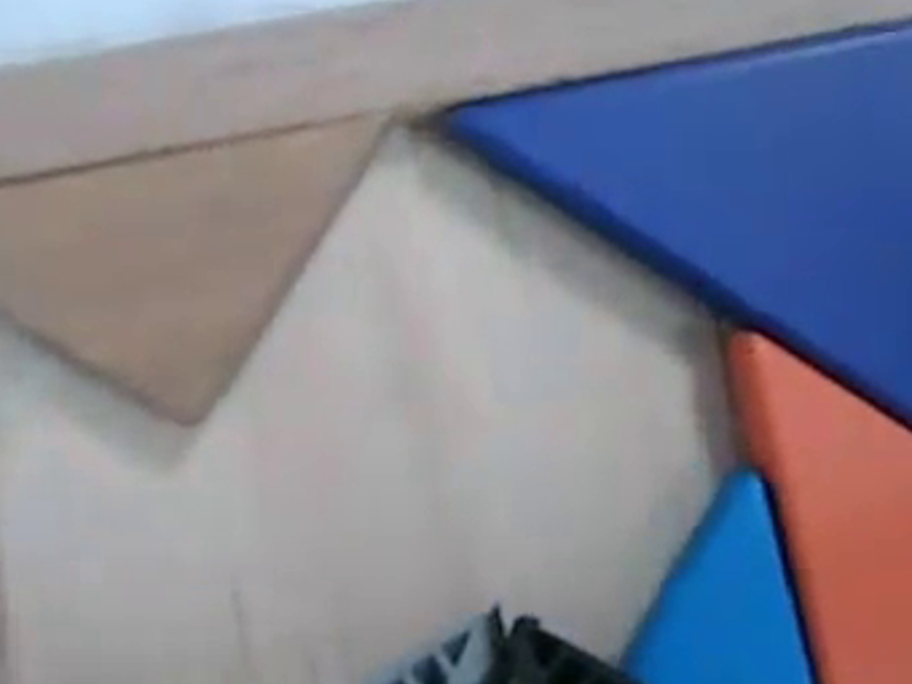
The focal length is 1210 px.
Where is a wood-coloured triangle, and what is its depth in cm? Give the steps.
Location: (148, 266)
Edges: (114, 162), (159, 408)
Apparent span = √((159 − 114)² + (408 − 162)²) = 250 px
Real span ≈ 2.2 cm
Distance from the camera = focal length × real span / apparent span = 1210 × 2.2 / 250 = 10.6 cm
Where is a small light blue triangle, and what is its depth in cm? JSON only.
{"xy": [736, 642], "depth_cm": 11.8}
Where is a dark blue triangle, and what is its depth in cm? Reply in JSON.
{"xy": [789, 199], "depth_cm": 11.7}
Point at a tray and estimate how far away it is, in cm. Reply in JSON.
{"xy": [390, 52], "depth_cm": 11.1}
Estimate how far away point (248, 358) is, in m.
0.117
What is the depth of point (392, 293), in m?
0.119
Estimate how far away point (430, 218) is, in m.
0.119
